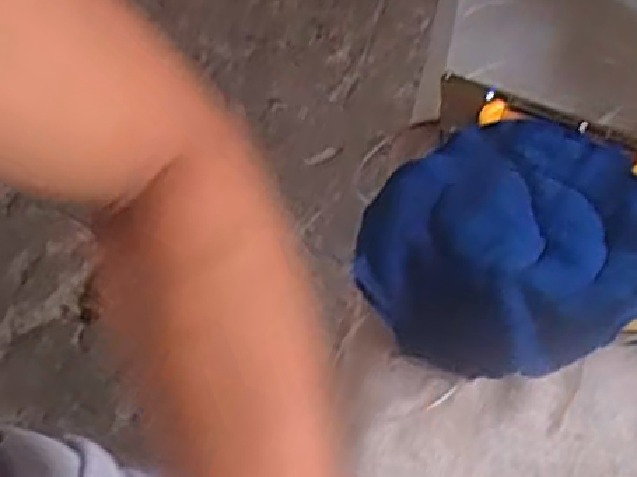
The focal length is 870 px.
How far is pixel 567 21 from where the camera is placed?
610mm

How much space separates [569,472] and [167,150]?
0.208 m

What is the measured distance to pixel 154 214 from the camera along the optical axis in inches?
11.78

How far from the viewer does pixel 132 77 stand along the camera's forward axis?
1.015ft

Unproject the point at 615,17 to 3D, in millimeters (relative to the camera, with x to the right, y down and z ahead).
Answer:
(209, -156, 611)

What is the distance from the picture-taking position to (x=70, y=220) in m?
1.643

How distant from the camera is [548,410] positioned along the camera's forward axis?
380 millimetres

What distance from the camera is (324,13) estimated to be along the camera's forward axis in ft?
7.105

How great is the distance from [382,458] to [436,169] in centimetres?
16.3

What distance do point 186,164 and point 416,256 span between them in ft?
0.483

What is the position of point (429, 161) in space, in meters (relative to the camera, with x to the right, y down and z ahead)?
(0.060, -0.041, 0.471)

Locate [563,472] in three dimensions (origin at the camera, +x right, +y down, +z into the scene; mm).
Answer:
(105, 100, 358)

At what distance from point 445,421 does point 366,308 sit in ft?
0.232

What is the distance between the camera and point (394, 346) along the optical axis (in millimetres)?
414

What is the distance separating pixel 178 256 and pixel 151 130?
4.4 centimetres

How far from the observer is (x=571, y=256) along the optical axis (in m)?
0.402

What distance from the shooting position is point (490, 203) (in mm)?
430

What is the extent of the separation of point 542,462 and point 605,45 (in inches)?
12.65
